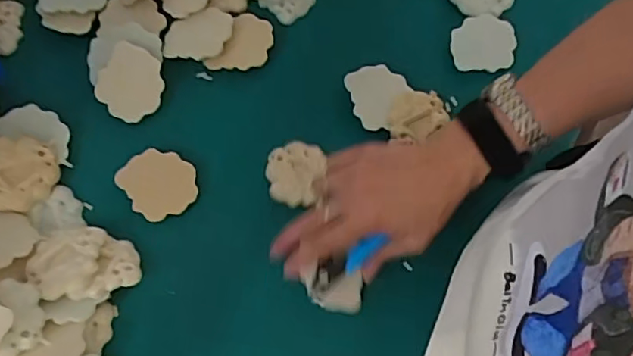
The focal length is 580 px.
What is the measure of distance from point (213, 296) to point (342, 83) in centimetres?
21.6

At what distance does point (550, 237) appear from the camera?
270 mm

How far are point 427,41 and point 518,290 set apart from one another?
12.48 inches

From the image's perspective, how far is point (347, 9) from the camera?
541 millimetres

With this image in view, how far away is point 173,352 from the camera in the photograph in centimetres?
44.7

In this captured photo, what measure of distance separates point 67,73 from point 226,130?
14.9 centimetres

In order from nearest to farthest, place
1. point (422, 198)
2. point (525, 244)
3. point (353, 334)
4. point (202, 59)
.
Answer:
point (525, 244), point (422, 198), point (353, 334), point (202, 59)

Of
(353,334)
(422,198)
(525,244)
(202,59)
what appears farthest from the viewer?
(202,59)

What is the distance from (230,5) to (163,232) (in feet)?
0.737

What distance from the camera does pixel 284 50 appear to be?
20.85 inches

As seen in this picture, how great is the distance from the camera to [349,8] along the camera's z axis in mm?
543

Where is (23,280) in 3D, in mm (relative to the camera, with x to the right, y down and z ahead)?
(-224, 79, 441)

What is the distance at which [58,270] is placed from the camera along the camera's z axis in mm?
439

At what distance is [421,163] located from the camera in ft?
1.390

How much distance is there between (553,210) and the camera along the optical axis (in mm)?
275

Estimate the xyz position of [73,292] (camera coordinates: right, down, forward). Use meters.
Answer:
(-0.183, 0.087, 0.434)

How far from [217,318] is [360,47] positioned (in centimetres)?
27.3

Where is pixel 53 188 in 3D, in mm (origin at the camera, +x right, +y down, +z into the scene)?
(-219, 9, 480)

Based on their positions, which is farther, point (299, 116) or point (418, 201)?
point (299, 116)

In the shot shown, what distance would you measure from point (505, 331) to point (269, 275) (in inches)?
9.51

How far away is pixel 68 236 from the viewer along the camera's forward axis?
0.454 metres

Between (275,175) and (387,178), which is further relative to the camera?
(275,175)
